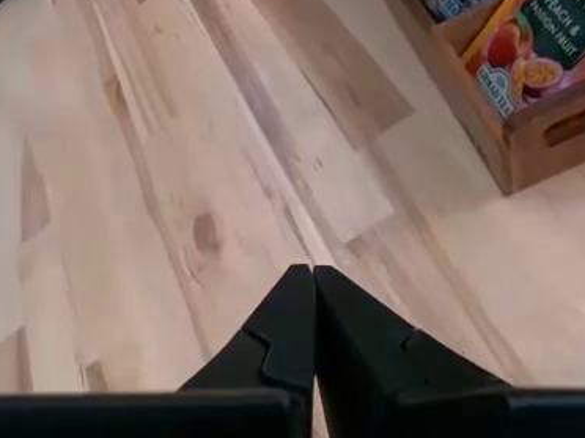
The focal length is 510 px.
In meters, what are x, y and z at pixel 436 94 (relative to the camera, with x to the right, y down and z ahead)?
(0.086, -0.075, 0.306)

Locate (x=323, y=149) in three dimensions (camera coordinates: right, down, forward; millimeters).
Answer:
(19, -44, 322)

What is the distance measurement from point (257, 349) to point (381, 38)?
31.1cm

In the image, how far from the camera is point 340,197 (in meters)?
0.305

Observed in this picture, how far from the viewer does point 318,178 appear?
0.316 meters

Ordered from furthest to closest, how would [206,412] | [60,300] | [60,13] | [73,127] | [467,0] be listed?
[60,13] > [73,127] > [60,300] > [467,0] > [206,412]

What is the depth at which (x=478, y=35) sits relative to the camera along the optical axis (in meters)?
0.261

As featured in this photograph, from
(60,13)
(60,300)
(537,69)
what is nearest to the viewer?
(537,69)

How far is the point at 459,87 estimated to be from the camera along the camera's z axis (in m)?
0.257

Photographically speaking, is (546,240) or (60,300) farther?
(60,300)

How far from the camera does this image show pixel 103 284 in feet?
1.145

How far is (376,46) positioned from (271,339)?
0.302 metres

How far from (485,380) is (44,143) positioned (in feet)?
1.481

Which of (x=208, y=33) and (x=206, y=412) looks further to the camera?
(x=208, y=33)

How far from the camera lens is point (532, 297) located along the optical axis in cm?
24.6

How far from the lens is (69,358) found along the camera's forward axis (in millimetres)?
335

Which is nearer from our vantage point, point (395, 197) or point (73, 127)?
point (395, 197)

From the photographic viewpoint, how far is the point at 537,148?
236mm

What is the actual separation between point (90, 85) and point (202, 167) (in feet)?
0.553

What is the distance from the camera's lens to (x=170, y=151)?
1.223ft

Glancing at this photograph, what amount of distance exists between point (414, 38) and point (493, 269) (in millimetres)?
145

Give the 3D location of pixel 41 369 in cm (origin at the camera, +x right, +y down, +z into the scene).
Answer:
(-17.1, 10.2, 34.1)
